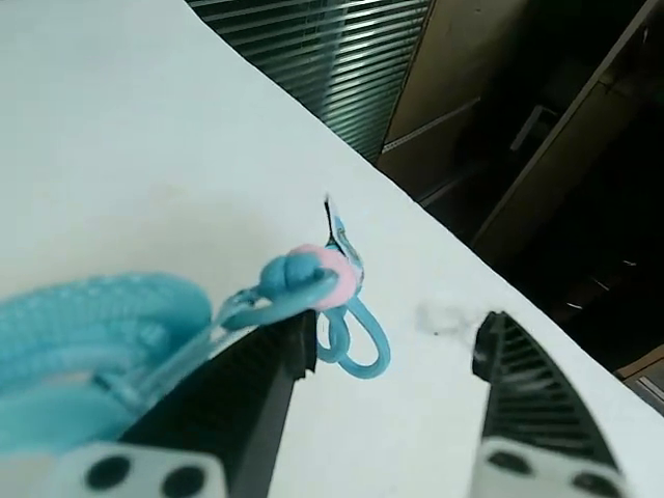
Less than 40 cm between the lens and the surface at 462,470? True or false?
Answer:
true
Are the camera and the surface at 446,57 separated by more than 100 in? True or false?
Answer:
false
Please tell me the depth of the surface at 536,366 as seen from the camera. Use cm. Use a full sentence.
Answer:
Looking through the camera, the surface at 536,366 is about 10.4 cm away.
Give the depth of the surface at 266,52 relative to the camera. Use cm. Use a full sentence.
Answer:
The surface at 266,52 is at a depth of 83.8 cm.
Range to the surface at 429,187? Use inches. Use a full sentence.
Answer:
The surface at 429,187 appears at a camera distance of 70.1 in.
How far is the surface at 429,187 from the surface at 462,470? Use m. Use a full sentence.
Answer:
The 3D distance between the surface at 429,187 and the surface at 462,470 comes to 1.561 m.
